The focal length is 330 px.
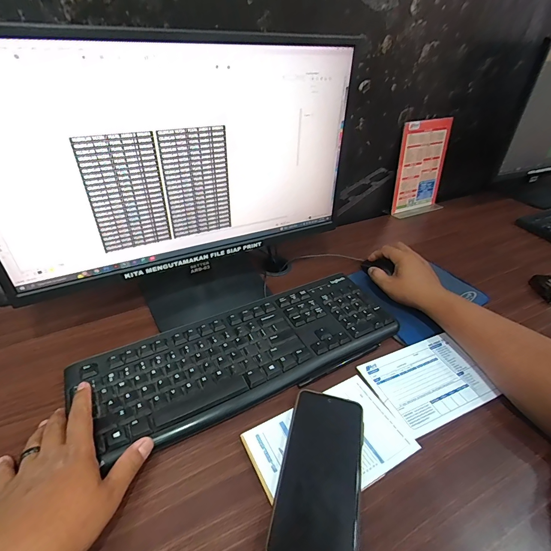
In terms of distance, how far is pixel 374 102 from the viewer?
0.659 metres

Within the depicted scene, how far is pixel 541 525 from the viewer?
31.2 cm

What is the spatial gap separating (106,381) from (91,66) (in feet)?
1.137

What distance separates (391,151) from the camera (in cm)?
74.9

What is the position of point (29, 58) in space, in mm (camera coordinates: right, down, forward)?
(-230, -203, 308)

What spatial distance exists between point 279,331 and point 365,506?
22.3cm

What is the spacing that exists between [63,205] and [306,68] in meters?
0.353

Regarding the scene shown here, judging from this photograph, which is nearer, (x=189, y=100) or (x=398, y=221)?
(x=189, y=100)

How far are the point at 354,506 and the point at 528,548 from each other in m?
0.161

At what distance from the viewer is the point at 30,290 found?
1.365 feet

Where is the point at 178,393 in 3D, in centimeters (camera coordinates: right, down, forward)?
(-11.5, 13.9, 39.1)

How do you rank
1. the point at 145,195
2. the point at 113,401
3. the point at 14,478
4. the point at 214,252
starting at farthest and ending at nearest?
the point at 214,252
the point at 145,195
the point at 113,401
the point at 14,478

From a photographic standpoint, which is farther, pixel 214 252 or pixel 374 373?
pixel 214 252

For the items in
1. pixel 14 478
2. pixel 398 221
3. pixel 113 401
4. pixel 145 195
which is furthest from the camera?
pixel 398 221

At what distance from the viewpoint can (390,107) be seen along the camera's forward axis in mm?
680

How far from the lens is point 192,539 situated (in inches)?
11.64

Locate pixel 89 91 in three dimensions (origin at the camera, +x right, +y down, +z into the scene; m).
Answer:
(-0.193, -0.192, 0.342)

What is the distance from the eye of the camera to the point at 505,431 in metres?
0.383

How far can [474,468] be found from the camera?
35.2 centimetres

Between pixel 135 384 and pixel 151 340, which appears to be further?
pixel 151 340

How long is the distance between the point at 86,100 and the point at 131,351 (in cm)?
29.8

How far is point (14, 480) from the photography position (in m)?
0.289

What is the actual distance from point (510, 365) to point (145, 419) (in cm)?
42.9
